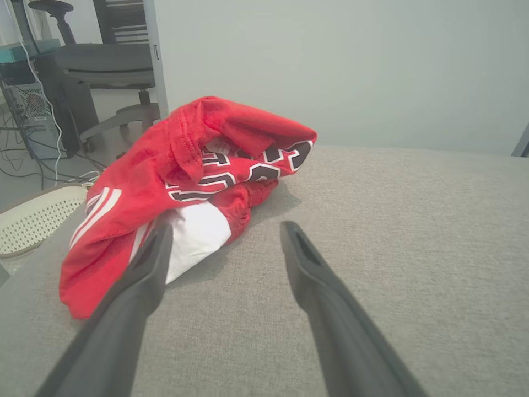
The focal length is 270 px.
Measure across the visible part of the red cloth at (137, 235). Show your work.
Physical size ≈ 22.1 cm
Endpoints: (67, 304), (266, 112)
Size in the image = √((266 - 67)² + (304 - 112)²) = 277 px
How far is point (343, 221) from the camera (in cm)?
28.8
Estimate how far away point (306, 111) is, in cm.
69.0
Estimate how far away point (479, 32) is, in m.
0.547
